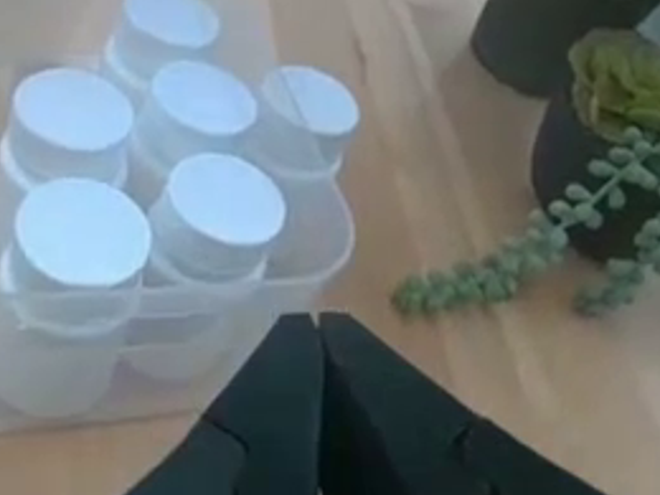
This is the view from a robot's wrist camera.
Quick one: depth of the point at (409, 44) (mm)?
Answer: 488 mm
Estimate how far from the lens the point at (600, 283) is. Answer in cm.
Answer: 38.6 cm
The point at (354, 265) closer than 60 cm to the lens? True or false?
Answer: true
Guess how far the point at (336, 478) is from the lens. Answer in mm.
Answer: 89 mm
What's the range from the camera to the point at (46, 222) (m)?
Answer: 0.203 m
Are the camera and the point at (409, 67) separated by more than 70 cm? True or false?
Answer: false
